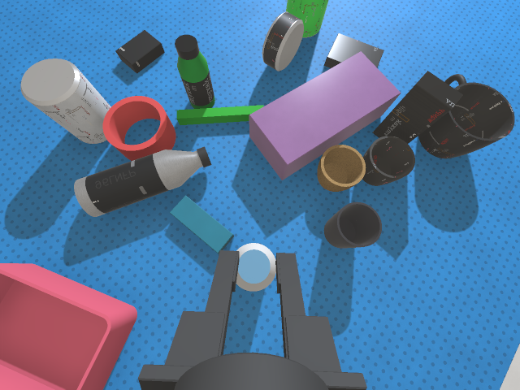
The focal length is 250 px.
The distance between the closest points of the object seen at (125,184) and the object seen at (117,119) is 0.7 centimeters.
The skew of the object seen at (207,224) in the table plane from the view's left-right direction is 38 deg.
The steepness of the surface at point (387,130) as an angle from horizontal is 90 deg.
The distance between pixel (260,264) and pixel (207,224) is 15.9 centimeters.
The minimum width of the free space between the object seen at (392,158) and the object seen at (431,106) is 2.3 centimeters.
